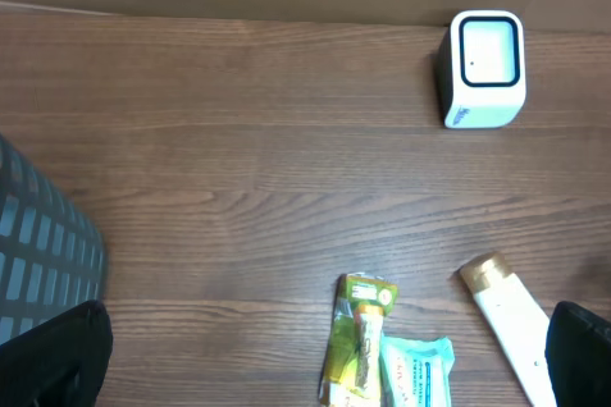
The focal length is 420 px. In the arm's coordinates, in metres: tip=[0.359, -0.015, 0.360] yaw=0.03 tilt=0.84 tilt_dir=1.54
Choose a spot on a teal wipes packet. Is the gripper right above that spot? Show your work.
Teal wipes packet: at (415, 361)
Going straight down, the gripper lands at: (294, 340)
Error right in the picture ≈ 0.119 m
Error up in the picture ≈ -0.019 m
Picture right, in the arm's axes = (cos(yaw), sin(yaw)) = (cos(0.03), sin(0.03)) = (1.000, 0.030)
Picture up, in the arm's axes = (-sin(yaw), cos(yaw)) = (-0.030, 1.000)
Move = error right × picture right + error up × picture up = 0.119 × (1.000, 0.030) + (-0.019) × (-0.030, 1.000) = (0.120, -0.015) m
New position = tip + move = (0.359, -0.015) + (0.120, -0.015) = (0.479, -0.030) m
Length of the move = √(0.120² + (-0.015)²) = 0.121 m
Lined up (within 0.02 m)? 0.121 ≥ 0.02, so no
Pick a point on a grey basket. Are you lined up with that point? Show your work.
Grey basket: at (8, 257)
Going straight down, the gripper lands at: (294, 340)
Error right in the picture ≈ -0.183 m
Error up in the picture ≈ 0.044 m
Picture right, in the arm's axes = (cos(yaw), sin(yaw)) = (cos(0.03), sin(0.03)) = (1.000, 0.030)
Picture up, in the arm's axes = (-sin(yaw), cos(yaw)) = (-0.030, 1.000)
Move = error right × picture right + error up × picture up = -0.183 × (1.000, 0.030) + 0.044 × (-0.030, 1.000) = (-0.184, 0.039) m
New position = tip + move = (0.359, -0.015) + (-0.184, 0.039) = (0.175, 0.024) m
Length of the move = √((-0.184)² + 0.039²) = 0.188 m
Lined up (within 0.02 m)? 0.188 ≥ 0.02, so no
